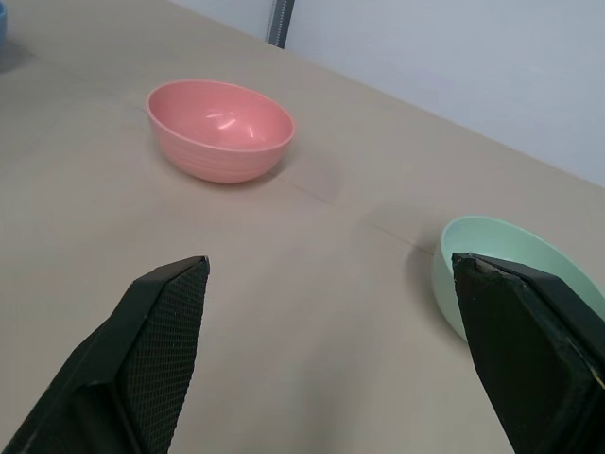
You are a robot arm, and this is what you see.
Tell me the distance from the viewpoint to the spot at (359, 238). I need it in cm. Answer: 33.6 cm.
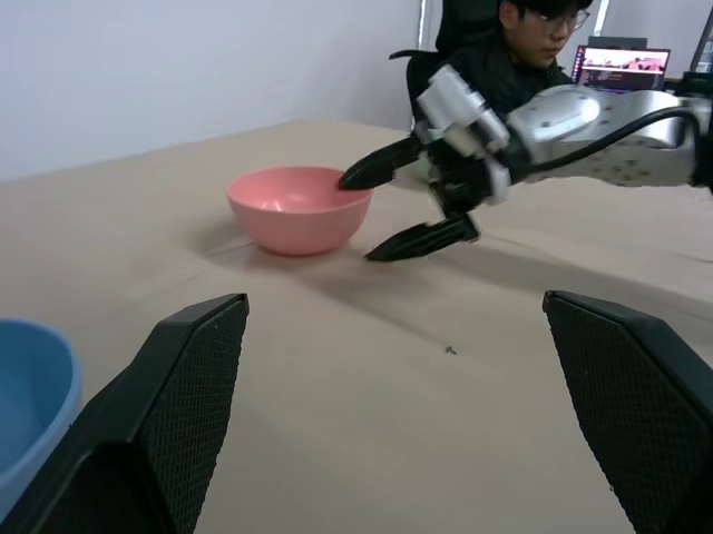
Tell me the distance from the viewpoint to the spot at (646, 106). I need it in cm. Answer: 29.5 cm.
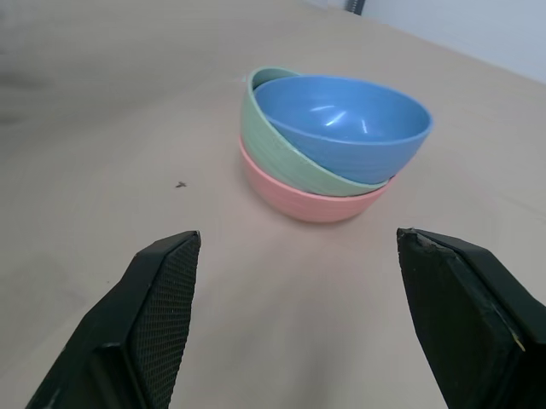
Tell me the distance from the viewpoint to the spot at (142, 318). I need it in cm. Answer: 6.1 cm.
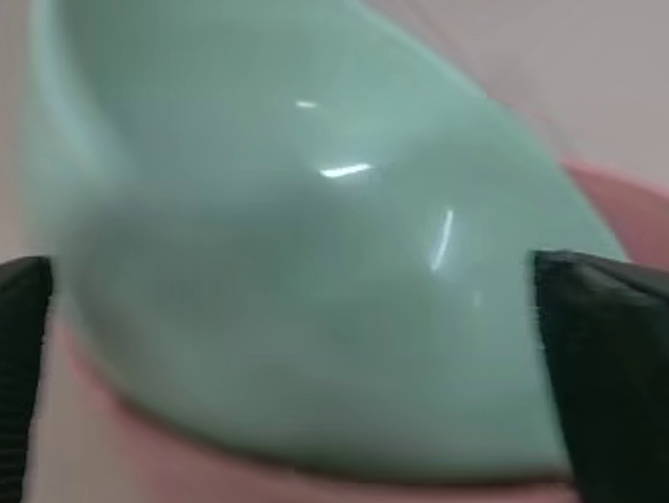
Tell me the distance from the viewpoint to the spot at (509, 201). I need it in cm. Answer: 20.3 cm.
